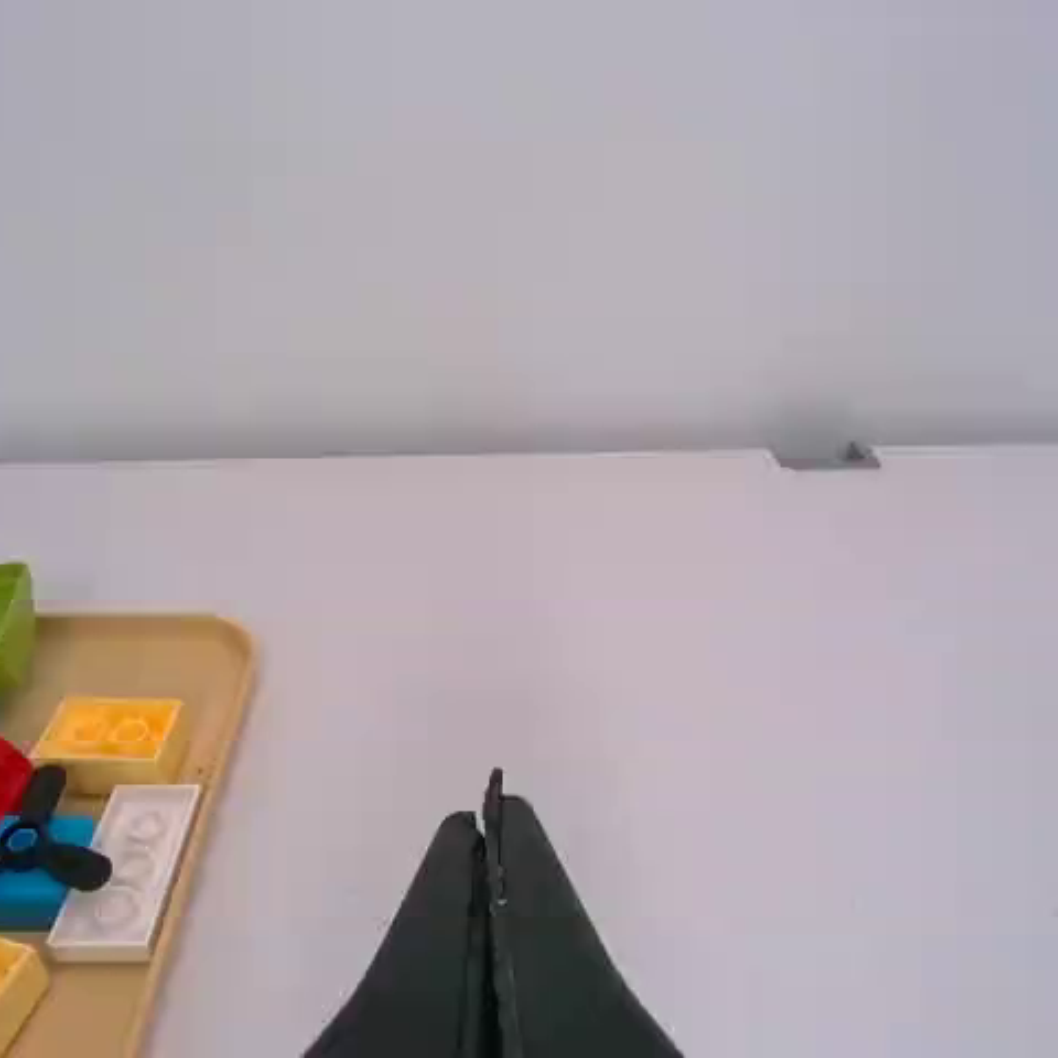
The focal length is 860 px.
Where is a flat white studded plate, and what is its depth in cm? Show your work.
Position in the image: (128, 876)
Edges: (93, 962), (150, 786)
Size in pixels = sqrt((150 - 93)^2 + (962 - 786)^2) = 185 px
Real size ≈ 6.4 cm
Distance = focal length * real size / size in pixels = 860 * 6.4 / 185 = 29.8 cm
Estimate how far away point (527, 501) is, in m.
0.518
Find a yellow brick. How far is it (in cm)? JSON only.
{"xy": [111, 732], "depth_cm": 32.8}
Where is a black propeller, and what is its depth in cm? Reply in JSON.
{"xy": [27, 845], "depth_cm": 27.8}
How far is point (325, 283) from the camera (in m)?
0.532
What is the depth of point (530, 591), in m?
0.444
